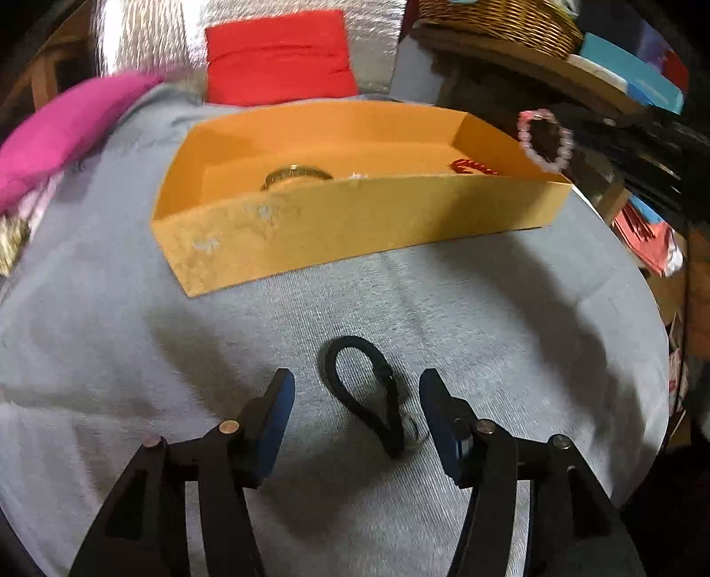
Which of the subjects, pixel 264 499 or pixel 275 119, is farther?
pixel 275 119

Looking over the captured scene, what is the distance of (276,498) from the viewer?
0.099 metres

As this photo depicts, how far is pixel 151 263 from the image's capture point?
0.561ft

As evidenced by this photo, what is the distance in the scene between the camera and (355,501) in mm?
102

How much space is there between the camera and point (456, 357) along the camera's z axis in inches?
5.80

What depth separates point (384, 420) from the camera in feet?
0.412

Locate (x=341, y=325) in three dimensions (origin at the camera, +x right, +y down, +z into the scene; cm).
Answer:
(-0.7, 1.2, 15.4)

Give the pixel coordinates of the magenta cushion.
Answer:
[67,133]

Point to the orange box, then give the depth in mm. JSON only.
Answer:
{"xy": [355, 222], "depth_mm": 157}

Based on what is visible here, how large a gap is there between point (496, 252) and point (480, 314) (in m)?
0.074

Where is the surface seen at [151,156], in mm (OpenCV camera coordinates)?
(-302, -222, 276)

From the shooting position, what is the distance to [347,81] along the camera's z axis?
54.1cm

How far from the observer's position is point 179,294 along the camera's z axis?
15.8 centimetres

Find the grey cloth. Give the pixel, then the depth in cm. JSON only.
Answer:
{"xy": [133, 355], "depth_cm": 12.9}

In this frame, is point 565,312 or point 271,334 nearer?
point 271,334

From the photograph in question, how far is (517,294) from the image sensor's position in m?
0.180

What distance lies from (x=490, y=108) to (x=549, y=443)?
1066 mm

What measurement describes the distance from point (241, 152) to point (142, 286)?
0.190 meters

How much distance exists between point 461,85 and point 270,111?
929 mm

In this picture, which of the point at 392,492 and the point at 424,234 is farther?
the point at 424,234
